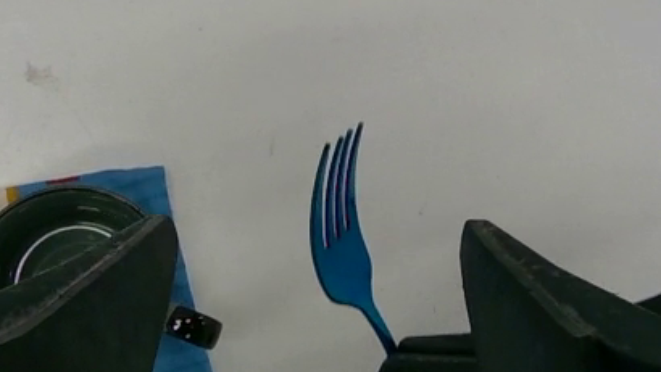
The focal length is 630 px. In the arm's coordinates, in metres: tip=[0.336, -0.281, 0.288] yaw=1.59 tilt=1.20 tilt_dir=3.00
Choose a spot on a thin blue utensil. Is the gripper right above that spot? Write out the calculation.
Thin blue utensil: at (342, 263)
Where the gripper would land: (164, 297)
Offset right in the picture ≈ 0.024 m
Offset up in the picture ≈ -0.002 m
Picture right, in the arm's axes = (cos(yaw), sin(yaw)) = (cos(1.59), sin(1.59)) = (-0.019, 1.000)
Picture up, in the arm's axes = (-sin(yaw), cos(yaw)) = (-1.000, -0.019)
Move = offset right × picture right + offset up × picture up = 0.024 × (-0.019, 1.000) + (-0.002) × (-1.000, -0.019) = (0.002, 0.024) m
New position = tip + move = (0.336, -0.281) + (0.002, 0.024) = (0.338, -0.257) m
Distance to move = √(0.002² + 0.024²) = 0.024 m
Lined up (within 0.02 m)? 0.024 ≥ 0.02, so no
